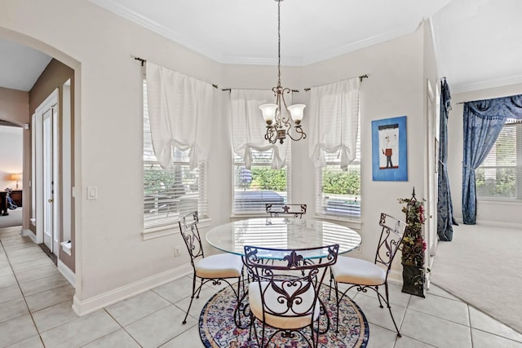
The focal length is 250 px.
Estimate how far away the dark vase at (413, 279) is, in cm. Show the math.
Edge pixels: (413, 265), (413, 295)
Real size ≈ 31.2 cm
Apparent size = 295 - 265 = 30 px
Distance = focal length · real size / apparent size = 250 · 31.2 / 30 = 260.0 cm
